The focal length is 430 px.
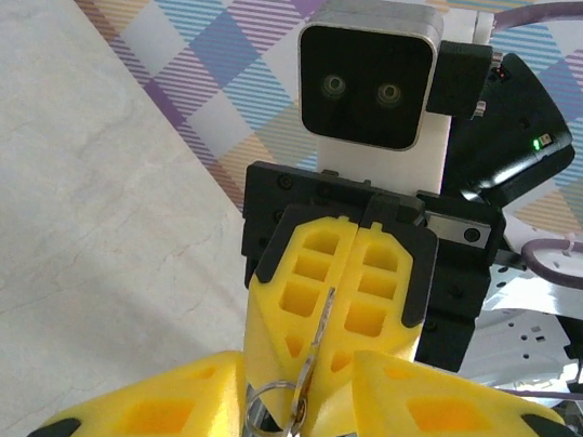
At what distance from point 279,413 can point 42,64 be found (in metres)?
0.556

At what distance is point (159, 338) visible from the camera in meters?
0.451

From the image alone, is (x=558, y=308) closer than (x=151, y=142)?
Yes

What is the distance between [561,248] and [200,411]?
0.330 m

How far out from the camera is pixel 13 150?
0.421 metres

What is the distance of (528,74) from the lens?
0.646 ft

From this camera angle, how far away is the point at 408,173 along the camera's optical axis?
0.168m

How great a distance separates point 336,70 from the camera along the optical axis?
5.36 inches

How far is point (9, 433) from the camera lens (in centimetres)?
30.6

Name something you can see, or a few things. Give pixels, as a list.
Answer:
- ring (264, 407)

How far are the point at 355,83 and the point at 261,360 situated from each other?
90 millimetres

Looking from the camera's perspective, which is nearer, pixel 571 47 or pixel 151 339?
pixel 151 339

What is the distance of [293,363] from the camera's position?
0.107 m

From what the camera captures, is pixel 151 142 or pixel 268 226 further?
pixel 151 142

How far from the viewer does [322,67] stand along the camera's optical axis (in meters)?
0.137

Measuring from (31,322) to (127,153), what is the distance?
265mm

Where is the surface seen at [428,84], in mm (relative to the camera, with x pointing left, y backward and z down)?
(-43, -131, -42)

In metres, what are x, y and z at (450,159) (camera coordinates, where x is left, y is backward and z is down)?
(-0.080, -0.212, -0.030)
